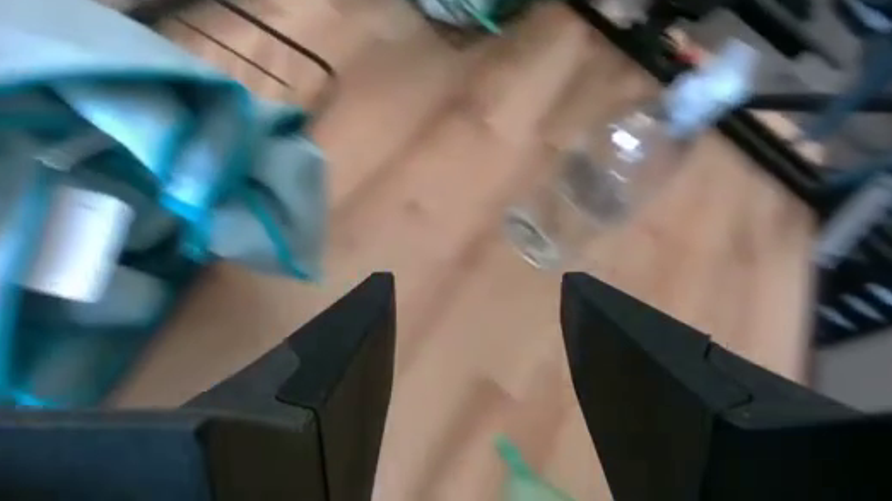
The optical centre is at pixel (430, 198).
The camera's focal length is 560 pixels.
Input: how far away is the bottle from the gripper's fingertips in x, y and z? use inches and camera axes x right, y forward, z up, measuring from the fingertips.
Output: [5.3, 12.3, 1.9]
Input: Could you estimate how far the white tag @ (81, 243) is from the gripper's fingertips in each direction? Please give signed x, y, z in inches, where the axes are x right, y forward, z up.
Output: [-6.8, 5.7, -0.1]
